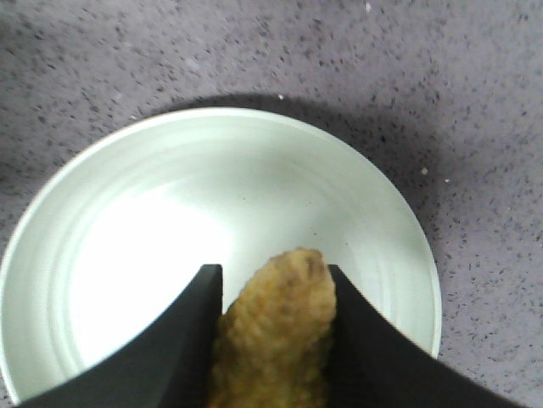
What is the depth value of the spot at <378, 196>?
0.179 metres
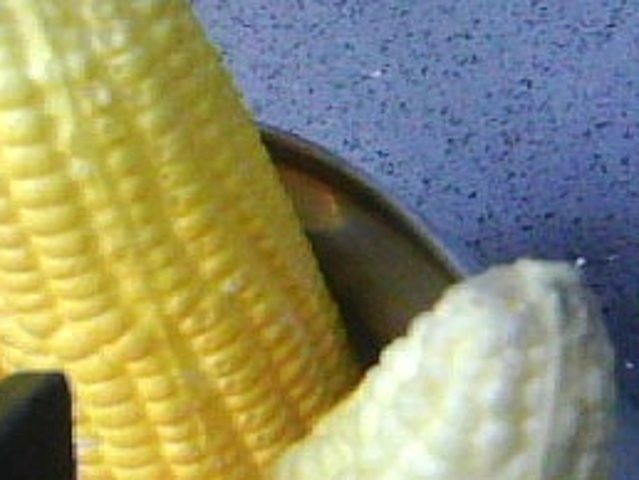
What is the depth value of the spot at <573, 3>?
0.377 metres
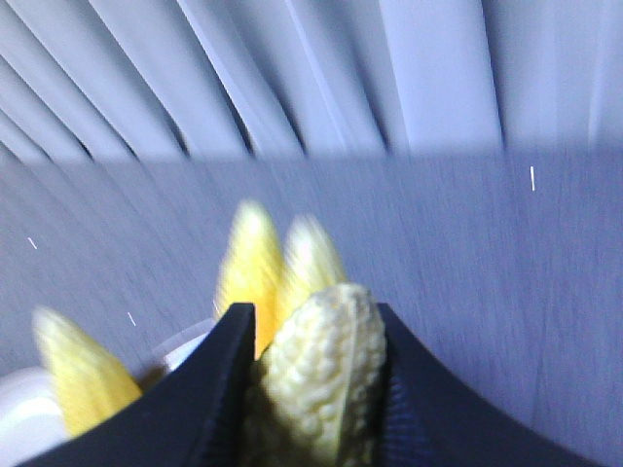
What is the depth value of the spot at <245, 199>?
0.619 metres
